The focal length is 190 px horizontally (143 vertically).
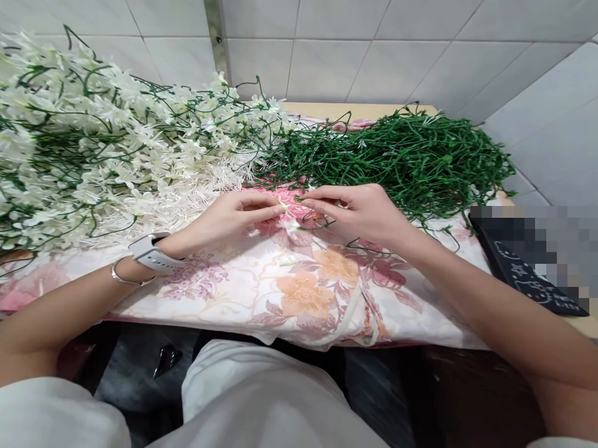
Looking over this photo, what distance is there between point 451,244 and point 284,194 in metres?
0.248

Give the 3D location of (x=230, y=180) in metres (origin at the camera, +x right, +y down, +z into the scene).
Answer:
(-0.108, -0.091, 0.290)

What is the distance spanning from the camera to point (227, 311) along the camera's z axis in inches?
8.13

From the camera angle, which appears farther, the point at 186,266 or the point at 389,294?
the point at 389,294

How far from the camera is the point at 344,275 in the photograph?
25.3 cm

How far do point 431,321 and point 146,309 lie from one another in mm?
321

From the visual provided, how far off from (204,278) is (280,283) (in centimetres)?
9.4

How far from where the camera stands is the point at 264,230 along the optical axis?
10.68 inches

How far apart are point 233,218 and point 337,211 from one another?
0.358ft

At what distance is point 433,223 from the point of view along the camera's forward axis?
1.073 feet

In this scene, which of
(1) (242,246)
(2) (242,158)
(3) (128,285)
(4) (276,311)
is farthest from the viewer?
(2) (242,158)

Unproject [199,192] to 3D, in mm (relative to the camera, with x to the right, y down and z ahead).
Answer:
(-146, -62, 264)

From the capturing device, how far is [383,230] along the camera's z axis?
0.202 meters

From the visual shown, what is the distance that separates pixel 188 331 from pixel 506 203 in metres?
0.764

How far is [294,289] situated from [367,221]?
13.1 centimetres

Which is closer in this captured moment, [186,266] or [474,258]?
[186,266]

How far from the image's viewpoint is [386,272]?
270 millimetres

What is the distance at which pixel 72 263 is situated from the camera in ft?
0.654

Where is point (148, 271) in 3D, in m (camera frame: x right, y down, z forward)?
(-0.150, 0.063, 0.169)

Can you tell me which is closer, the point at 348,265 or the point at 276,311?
the point at 276,311

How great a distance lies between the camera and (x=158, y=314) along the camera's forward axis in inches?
7.54

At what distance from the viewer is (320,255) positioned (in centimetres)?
26.5

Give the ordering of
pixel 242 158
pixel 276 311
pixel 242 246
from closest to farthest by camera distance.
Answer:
pixel 276 311, pixel 242 246, pixel 242 158
